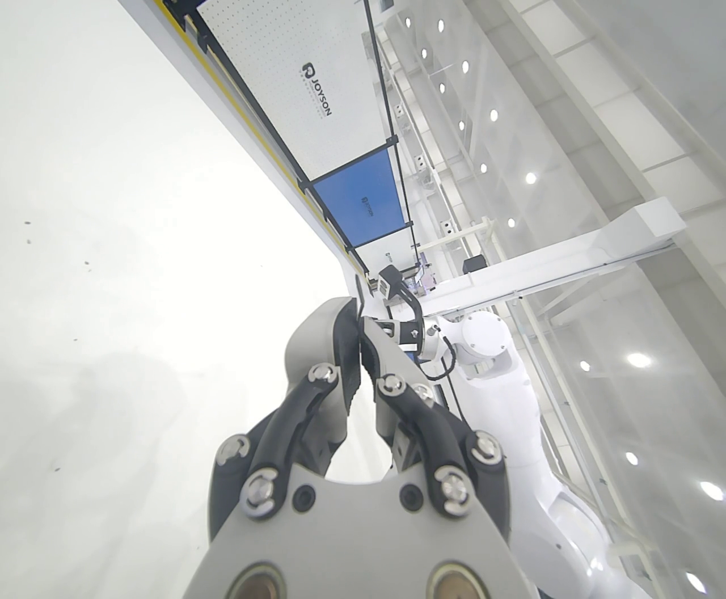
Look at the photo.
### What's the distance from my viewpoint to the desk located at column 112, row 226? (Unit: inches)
7.1

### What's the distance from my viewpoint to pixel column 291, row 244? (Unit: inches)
18.9

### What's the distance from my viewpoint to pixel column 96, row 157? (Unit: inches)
7.1

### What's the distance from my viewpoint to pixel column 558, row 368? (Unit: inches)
171.2

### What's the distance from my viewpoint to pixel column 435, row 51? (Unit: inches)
177.8

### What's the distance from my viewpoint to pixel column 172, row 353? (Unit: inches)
7.9

